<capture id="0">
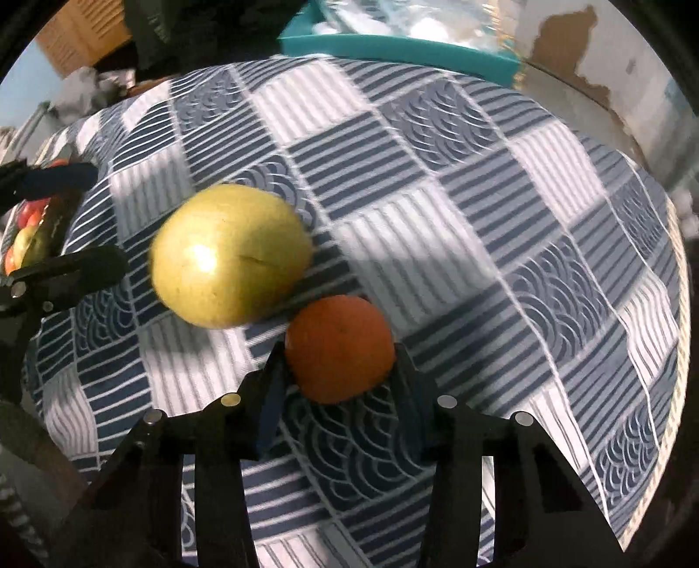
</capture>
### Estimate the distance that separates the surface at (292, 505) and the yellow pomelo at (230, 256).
0.124 m

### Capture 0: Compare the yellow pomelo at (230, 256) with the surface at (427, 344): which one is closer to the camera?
the yellow pomelo at (230, 256)

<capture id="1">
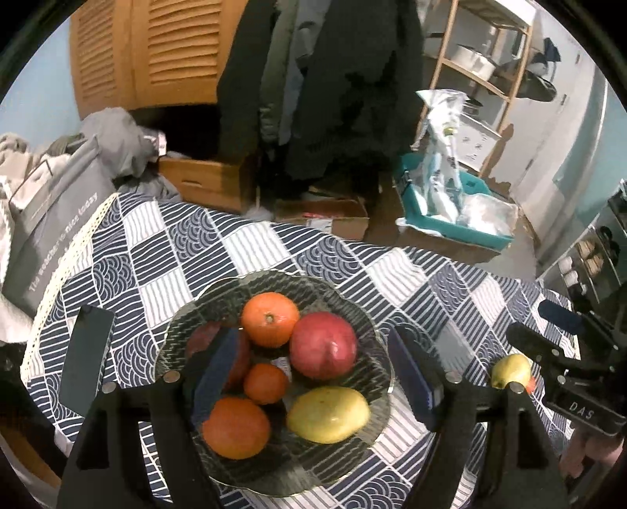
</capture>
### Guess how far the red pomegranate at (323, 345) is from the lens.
0.214 m

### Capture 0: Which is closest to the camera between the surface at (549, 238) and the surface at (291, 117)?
the surface at (549, 238)

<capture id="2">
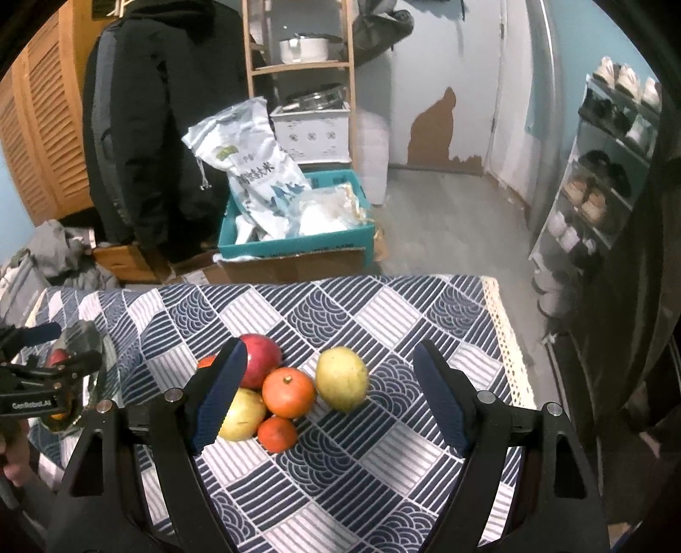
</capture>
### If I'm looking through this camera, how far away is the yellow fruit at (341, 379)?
0.273 m

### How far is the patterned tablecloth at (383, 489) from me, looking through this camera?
0.217 m

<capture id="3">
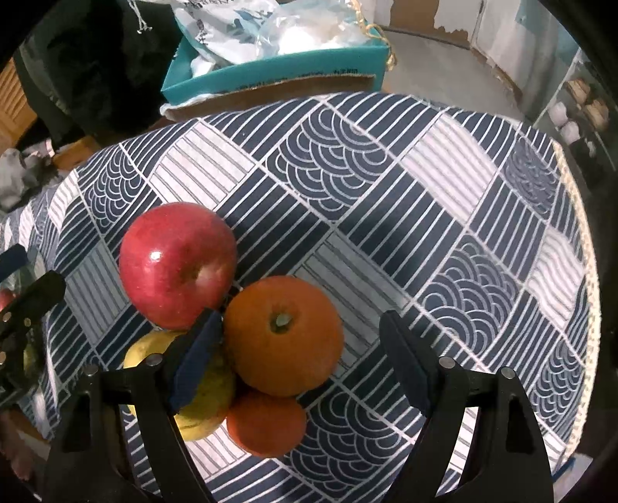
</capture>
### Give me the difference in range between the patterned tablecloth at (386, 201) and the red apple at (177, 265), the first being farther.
0.057 m

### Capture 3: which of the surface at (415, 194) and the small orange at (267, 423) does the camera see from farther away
the surface at (415, 194)

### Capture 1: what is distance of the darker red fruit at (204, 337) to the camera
0.209 m

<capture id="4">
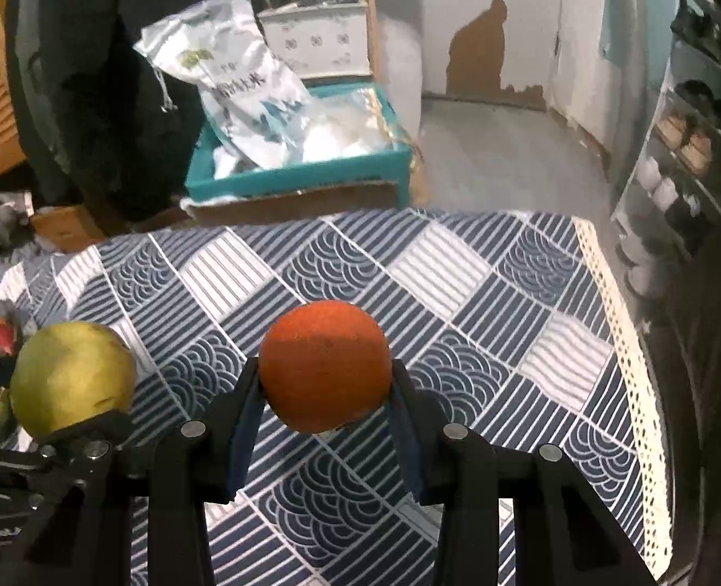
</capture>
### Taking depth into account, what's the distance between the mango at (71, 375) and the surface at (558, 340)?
0.334 m

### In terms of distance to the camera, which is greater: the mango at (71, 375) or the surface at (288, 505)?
the surface at (288, 505)

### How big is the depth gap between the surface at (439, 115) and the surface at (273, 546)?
1.105 m

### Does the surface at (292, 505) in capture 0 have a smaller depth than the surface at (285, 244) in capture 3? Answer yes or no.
yes

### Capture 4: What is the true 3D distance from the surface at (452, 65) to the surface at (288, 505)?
1.654 m

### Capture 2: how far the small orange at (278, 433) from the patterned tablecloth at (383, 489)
0.139 m

